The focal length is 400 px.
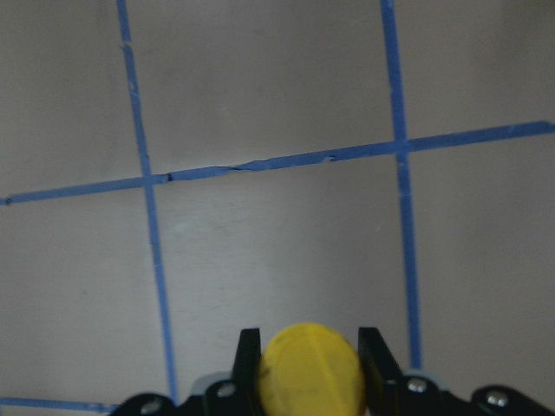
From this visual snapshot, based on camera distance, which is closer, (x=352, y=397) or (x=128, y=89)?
(x=352, y=397)

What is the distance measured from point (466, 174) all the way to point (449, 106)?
5.5 cm

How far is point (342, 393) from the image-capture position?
0.130 meters

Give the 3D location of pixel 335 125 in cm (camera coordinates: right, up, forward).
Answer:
(4.7, 7.0, 34.0)

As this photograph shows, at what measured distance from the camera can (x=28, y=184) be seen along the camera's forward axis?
17.14 inches

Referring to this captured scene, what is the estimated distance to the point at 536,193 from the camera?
0.305 metres

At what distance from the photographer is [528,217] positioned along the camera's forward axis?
308mm

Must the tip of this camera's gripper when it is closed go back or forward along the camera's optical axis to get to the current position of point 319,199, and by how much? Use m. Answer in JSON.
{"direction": "forward", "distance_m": 0.191}

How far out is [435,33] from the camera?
0.311 meters

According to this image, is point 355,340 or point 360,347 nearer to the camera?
point 360,347

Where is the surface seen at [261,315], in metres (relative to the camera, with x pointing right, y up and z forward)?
(-0.017, -0.100, 0.378)

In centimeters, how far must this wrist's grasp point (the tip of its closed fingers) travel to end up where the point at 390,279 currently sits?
20.0

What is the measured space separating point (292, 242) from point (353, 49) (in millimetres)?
170

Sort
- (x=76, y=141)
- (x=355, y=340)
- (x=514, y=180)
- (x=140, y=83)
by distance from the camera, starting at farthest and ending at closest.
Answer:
(x=76, y=141) > (x=140, y=83) > (x=355, y=340) > (x=514, y=180)

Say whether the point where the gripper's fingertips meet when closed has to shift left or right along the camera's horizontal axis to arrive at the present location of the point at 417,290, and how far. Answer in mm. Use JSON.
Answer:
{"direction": "right", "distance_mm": 104}

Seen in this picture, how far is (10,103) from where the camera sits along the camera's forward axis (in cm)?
42.9

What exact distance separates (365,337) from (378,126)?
222mm

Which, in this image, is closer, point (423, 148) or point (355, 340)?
point (423, 148)

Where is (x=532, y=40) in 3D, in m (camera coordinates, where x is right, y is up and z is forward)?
(0.186, 0.123, 0.294)

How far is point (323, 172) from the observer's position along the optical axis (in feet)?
1.138

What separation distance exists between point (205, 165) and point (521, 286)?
285mm

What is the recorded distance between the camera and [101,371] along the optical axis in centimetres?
43.7

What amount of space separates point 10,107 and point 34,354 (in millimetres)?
278

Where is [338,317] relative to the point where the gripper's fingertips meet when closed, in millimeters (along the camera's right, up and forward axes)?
(41, -40, 198)

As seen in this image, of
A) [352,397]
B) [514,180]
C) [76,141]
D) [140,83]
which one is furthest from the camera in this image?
[76,141]

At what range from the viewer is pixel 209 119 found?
1.213ft

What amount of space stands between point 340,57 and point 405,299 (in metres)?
0.209
